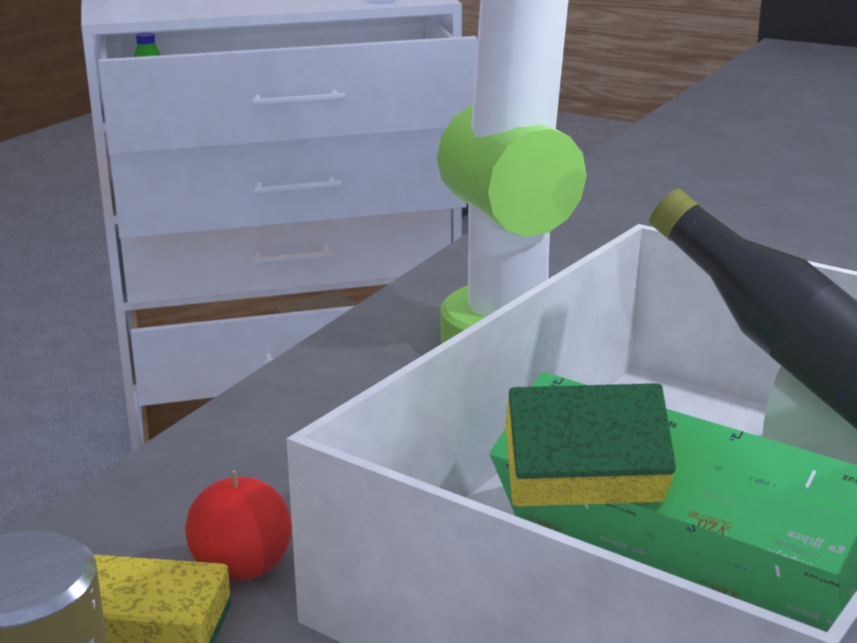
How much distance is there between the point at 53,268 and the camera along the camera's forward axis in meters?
3.209

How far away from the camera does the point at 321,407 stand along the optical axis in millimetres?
984

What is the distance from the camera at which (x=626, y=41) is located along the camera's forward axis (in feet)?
13.913

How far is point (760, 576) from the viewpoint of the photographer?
720 mm

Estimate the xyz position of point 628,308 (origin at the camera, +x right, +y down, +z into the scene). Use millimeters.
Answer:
(152, -10, 998)

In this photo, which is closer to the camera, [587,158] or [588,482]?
[588,482]

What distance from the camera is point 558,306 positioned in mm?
904

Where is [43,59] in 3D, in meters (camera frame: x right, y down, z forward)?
(-1.255, -0.854, 4.279)

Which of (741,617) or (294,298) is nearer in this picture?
(741,617)

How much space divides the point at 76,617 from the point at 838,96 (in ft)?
4.789

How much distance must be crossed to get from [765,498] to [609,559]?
0.521ft

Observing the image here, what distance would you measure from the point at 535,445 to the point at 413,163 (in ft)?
4.679

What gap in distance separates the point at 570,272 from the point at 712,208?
20.41 inches

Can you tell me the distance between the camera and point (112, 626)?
71.1cm

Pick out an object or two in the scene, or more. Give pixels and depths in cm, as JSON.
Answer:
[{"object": "bottle", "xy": [774, 301], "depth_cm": 79.7}, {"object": "sponge", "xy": [588, 444], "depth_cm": 71.0}]

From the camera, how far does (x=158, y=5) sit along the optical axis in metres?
2.142

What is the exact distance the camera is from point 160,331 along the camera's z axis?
7.029ft

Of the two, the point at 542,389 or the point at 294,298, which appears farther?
the point at 294,298
